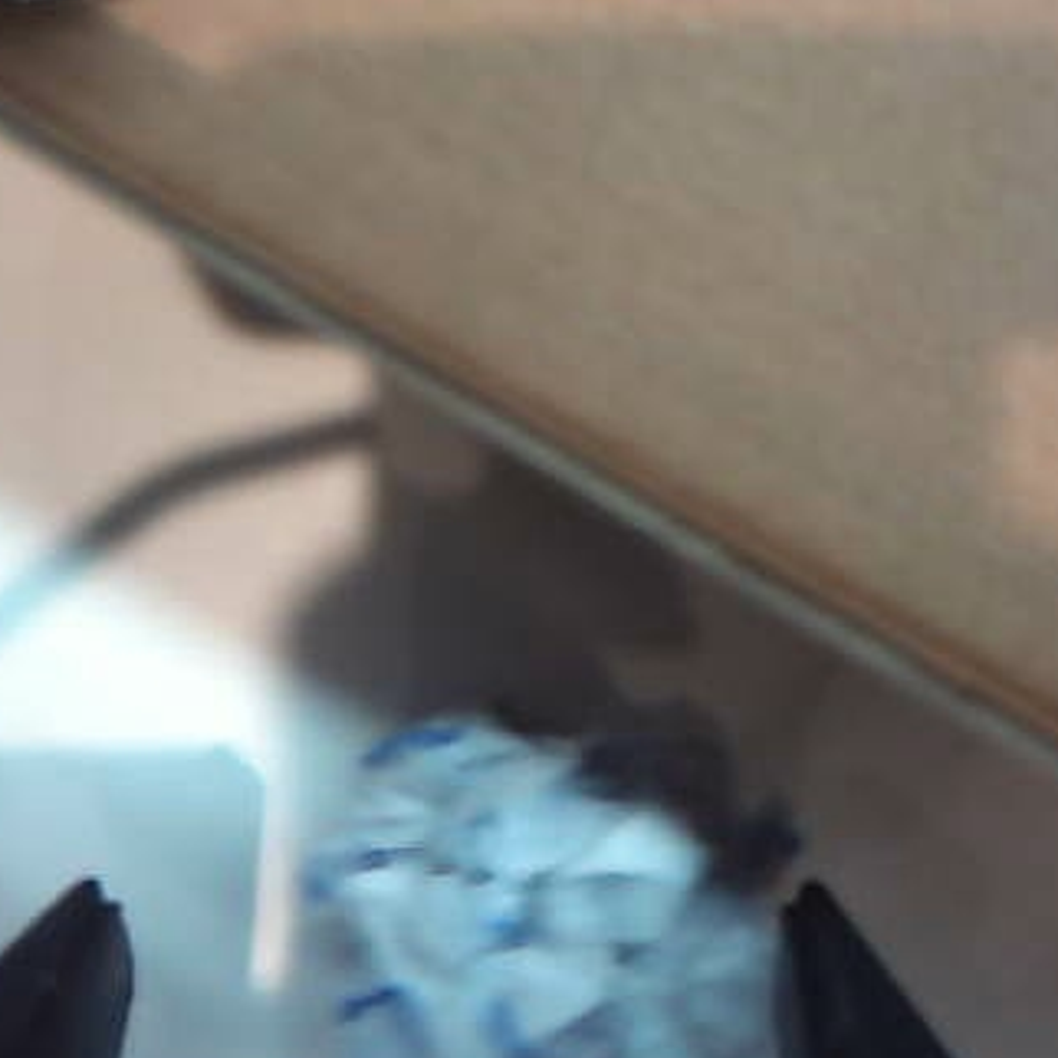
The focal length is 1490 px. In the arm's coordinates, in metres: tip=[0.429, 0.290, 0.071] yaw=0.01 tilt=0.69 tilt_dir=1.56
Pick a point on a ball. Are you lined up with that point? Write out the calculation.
Ball: at (514, 928)
Where the gripper would land, going straight down: (469, 917)
Error right in the picture ≈ 0.003 m
Error up in the picture ≈ 0.000 m
Picture right, in the arm's axes = (cos(yaw), sin(yaw)) = (cos(0.01), sin(0.01)) = (1.000, 0.010)
Picture up, in the arm's axes = (-sin(yaw), cos(yaw)) = (-0.010, 1.000)
Move = error right × picture right + error up × picture up = 0.003 × (1.000, 0.010) + 0.000 × (-0.010, 1.000) = (0.003, 0.000) m
Target = tip + move = (0.429, 0.290) + (0.003, 0.000) = (0.432, 0.290) m
Distance to move = √(0.003² + 0.000²) = 0.003 m
Lined up (within 0.02 m)? 0.003 < 0.02, so yes
